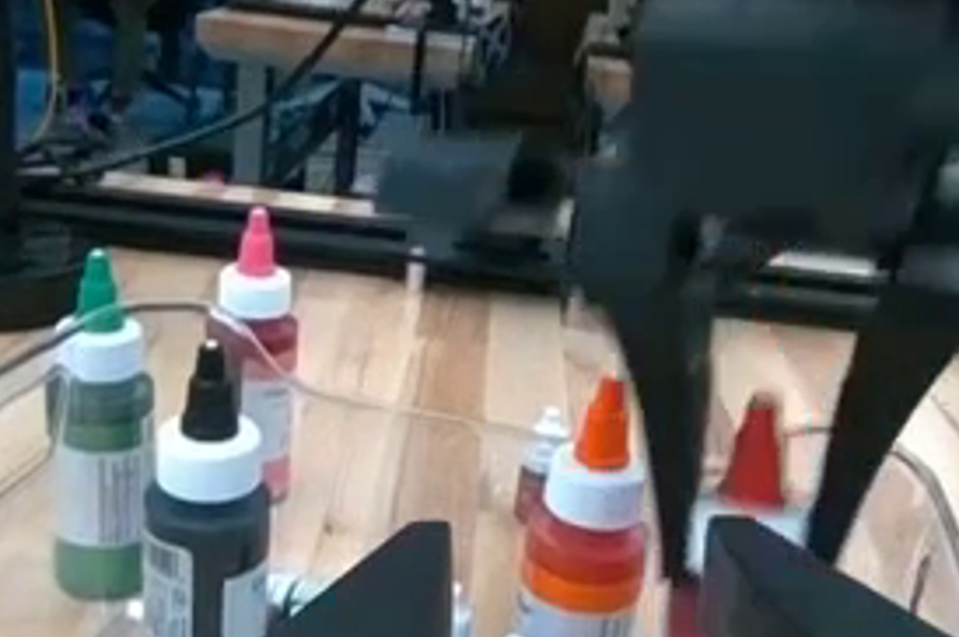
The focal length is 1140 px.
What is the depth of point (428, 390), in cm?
60.1
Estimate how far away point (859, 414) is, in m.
0.246
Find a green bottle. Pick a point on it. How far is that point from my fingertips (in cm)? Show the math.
Where the fingertips would meet: pixel (590, 578), depth ≈ 11.0 cm
Green bottle: pixel (106, 397), depth ≈ 36.5 cm
Ahead = object depth - fingertip depth = 36.5 - 11.0 = 25.5 cm
Right of the fingertips ≈ -13.2 cm
Down from the fingertips ≈ -1.3 cm
Straight-line distance = √(ahead² + right² + down²) = √(25.5² + (-13.2)² + (-1.3)²) = 28.7 cm
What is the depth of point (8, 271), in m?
0.613
